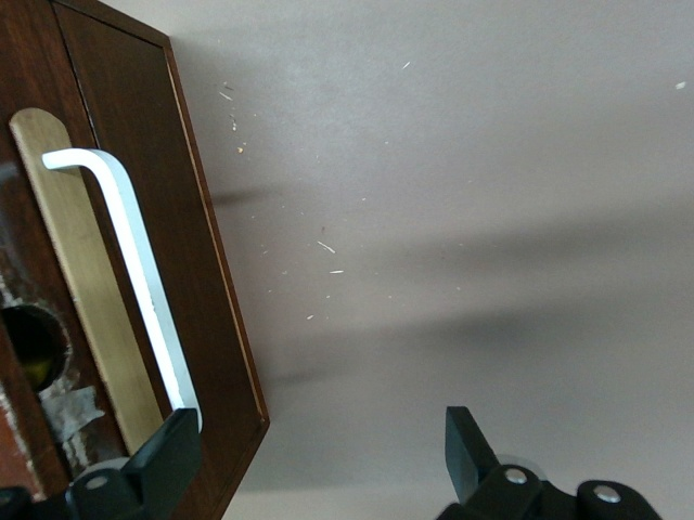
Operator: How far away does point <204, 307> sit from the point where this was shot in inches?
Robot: 12.6
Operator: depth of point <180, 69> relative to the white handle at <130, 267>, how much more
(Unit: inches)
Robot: 5.0
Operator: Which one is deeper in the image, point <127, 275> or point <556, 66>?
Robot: point <556, 66>
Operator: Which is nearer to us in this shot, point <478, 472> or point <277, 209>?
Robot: point <478, 472>
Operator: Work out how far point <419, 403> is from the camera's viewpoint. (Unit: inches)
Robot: 14.7
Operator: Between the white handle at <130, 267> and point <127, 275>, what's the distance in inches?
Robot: 1.6
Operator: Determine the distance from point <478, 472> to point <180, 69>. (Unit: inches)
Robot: 13.6
